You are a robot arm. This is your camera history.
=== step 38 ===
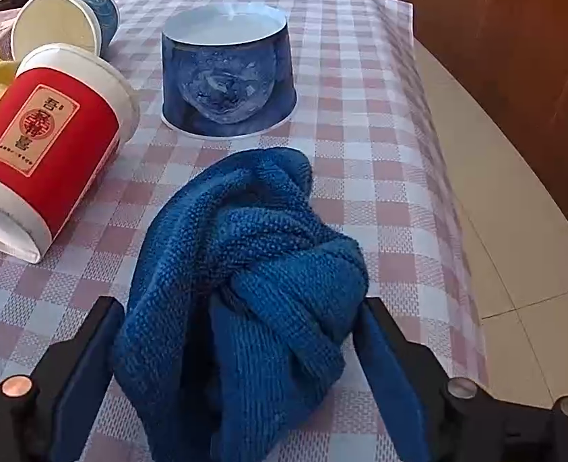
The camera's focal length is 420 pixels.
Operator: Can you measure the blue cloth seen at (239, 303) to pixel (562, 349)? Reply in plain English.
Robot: Somewhere around 0.759 m.
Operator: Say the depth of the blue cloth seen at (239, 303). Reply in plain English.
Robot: Depth: 0.110 m.
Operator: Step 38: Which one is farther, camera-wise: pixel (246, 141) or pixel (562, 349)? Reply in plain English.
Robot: I'd go with pixel (562, 349).
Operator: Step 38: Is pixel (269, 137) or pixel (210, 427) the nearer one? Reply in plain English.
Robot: pixel (210, 427)
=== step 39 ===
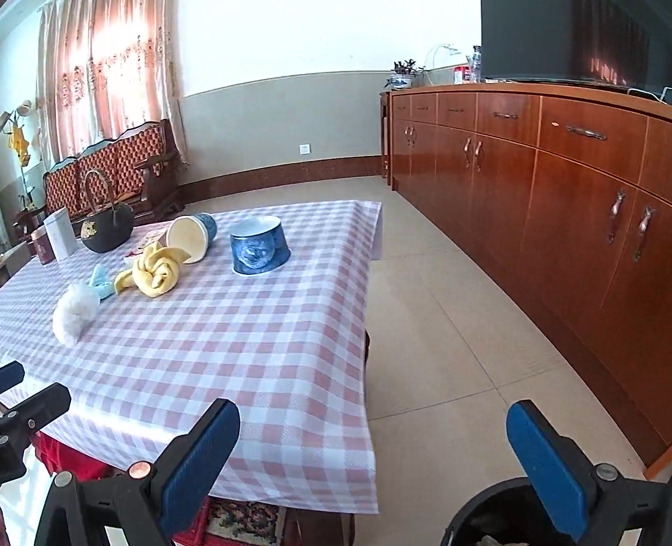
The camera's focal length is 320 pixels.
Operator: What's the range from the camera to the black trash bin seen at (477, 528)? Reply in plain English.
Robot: It's 0.382 m away.
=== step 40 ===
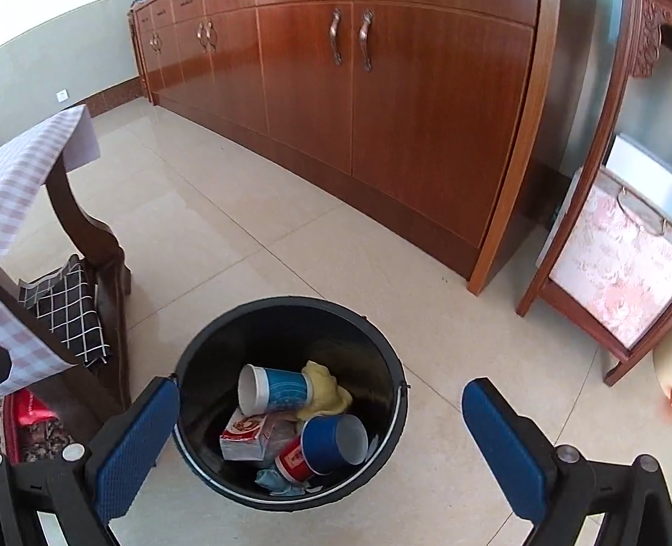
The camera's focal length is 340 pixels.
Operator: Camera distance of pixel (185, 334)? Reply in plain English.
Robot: It's about 0.646 m away.
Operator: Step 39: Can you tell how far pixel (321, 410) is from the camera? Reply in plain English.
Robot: Maybe 0.224 m.
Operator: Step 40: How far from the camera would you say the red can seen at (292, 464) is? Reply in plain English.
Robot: Estimated at 0.386 m.
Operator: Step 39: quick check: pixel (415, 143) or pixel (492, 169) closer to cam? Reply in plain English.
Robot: Pixel (492, 169) sits closer.
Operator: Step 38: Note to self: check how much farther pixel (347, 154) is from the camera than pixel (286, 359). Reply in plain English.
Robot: Around 0.105 m deeper.
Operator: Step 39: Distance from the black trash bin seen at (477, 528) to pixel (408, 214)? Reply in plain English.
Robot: About 1.713 m.
